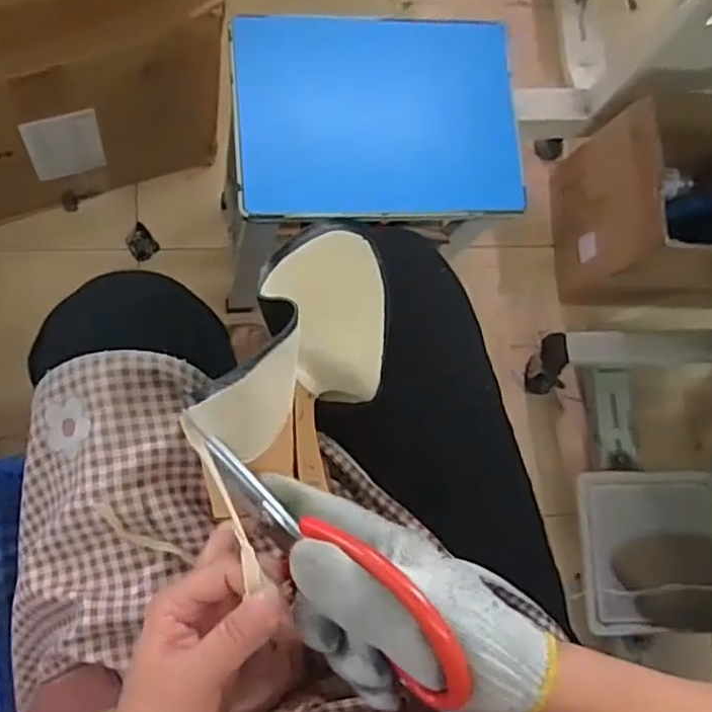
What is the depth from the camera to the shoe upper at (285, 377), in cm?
39.6
